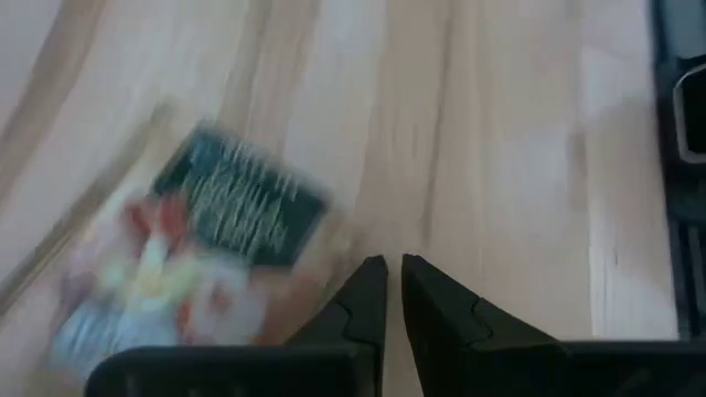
Input: How far off is the pale tea sachet at 211,248 from whoever took this picture? Tell me briefly.
Output: The depth is 0.096m.
Input: Please determine whether pixel 650,116 is closer to the camera than pixel 504,179. True or false?
Output: False
Input: How far off is pixel 264,259 from whoever took this picture? Tell me briefly.
Output: About 0.098m from the camera.
